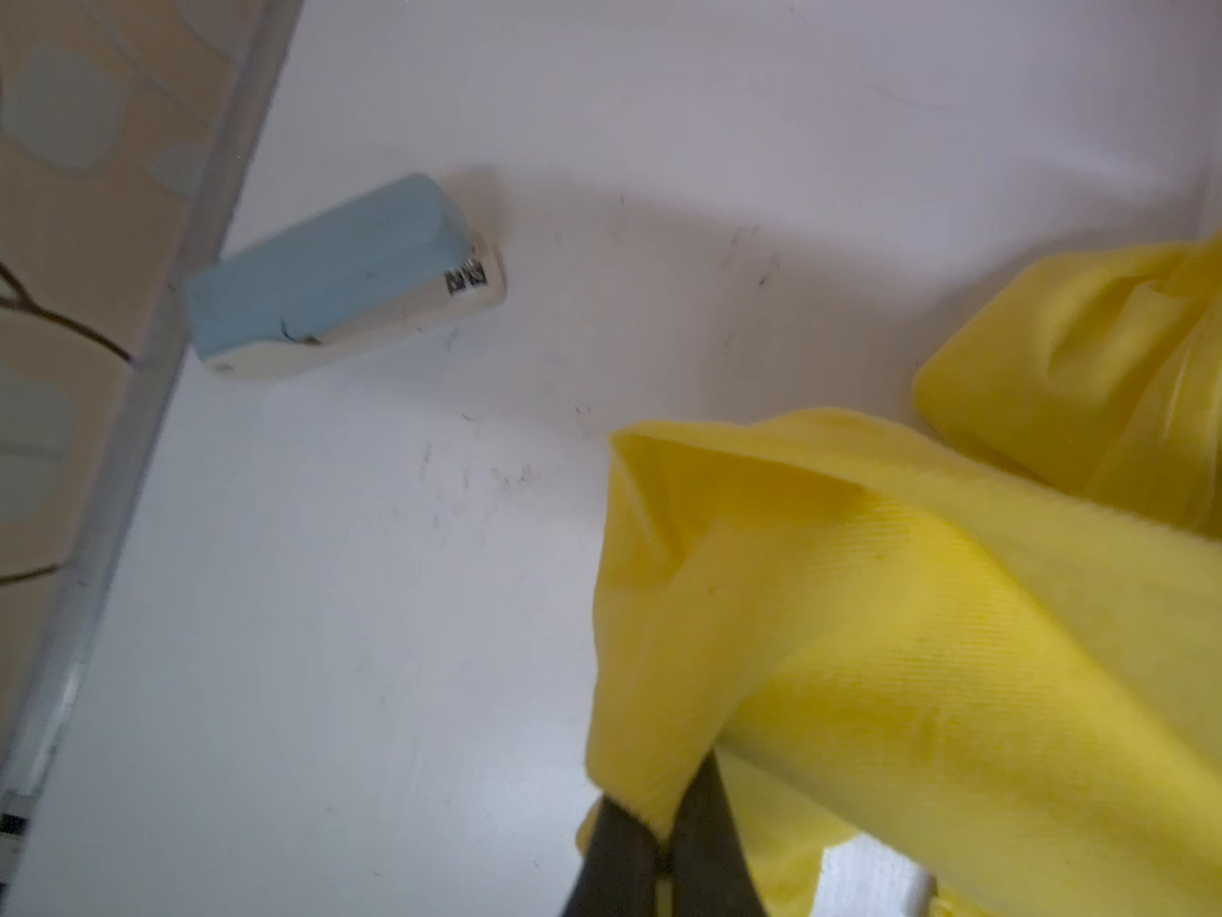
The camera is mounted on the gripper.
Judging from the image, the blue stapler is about 5.6 inches long.
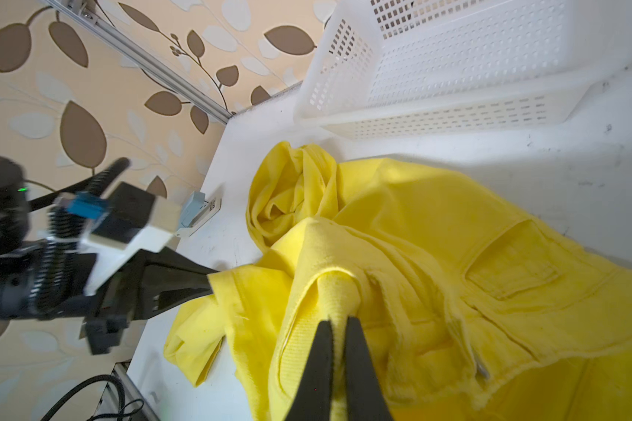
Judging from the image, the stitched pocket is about 2.6 inches long.
